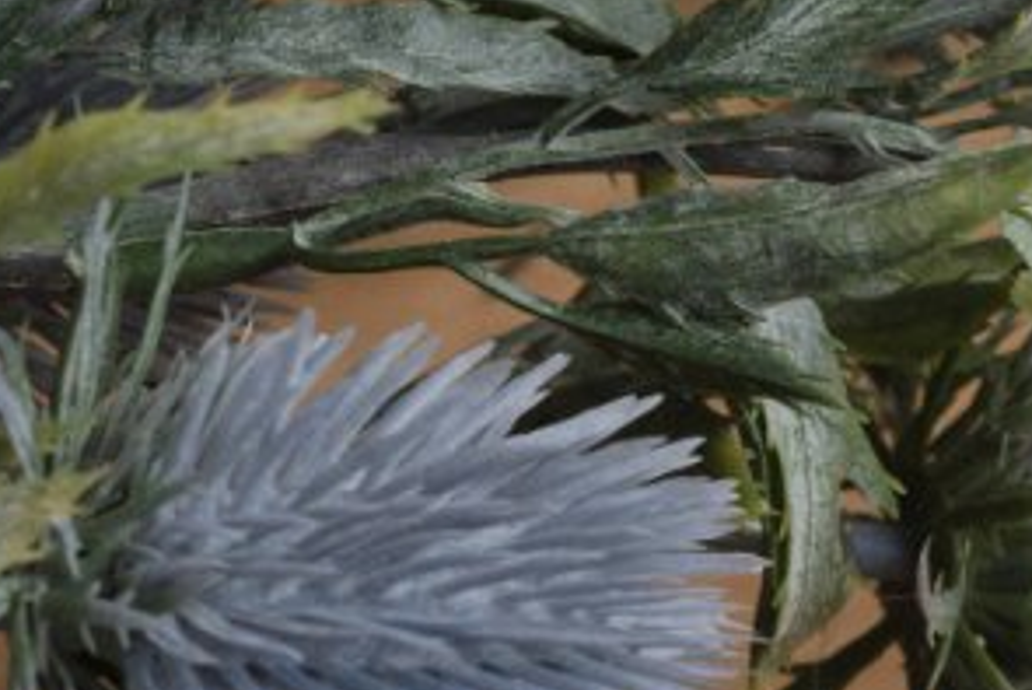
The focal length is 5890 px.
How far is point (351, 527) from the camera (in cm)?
45.7
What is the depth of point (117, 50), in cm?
50.1
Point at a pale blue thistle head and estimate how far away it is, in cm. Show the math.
Location: (400, 618)
Opposite edges: (85, 590), (743, 646)
Size in pixels = √((743 - 85)² + (646 - 590)²) = 660 px
Physical size ≈ 5.1 cm
Depth = focal length · physical size / size in pixels = 5890 · 5.1 / 660 = 45.5 cm
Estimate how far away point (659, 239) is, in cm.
47.8
